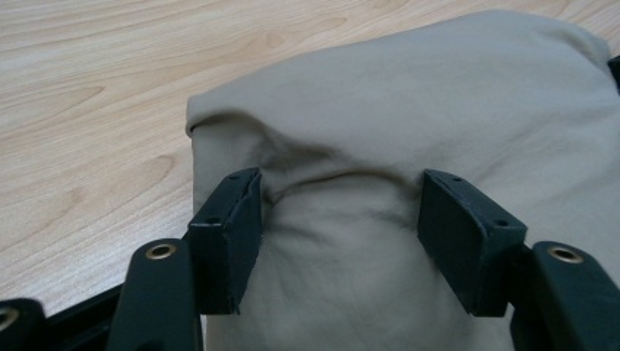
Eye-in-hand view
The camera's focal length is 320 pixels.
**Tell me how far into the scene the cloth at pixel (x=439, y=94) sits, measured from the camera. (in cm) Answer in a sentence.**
The cloth at pixel (x=439, y=94) is at a depth of 13 centimeters.

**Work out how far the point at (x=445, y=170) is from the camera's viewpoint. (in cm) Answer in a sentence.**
From where the picture was taken, the point at (x=445, y=170) is about 11 centimeters away.

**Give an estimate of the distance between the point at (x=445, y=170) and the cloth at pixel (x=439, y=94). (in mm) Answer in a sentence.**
Measured point to point, the point at (x=445, y=170) and the cloth at pixel (x=439, y=94) are 35 millimeters apart.

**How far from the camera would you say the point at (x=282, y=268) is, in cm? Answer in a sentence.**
The depth of the point at (x=282, y=268) is 10 centimeters.

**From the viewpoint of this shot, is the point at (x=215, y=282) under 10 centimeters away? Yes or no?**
Yes.

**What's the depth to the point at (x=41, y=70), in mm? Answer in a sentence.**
The camera is separated from the point at (x=41, y=70) by 174 millimeters.

